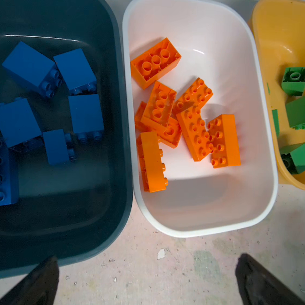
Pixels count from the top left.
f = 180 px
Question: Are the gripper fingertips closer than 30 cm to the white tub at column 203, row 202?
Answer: yes

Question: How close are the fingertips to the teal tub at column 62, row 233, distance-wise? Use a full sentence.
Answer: The gap between the jaw tips and the teal tub at column 62, row 233 is about 0.138 m.

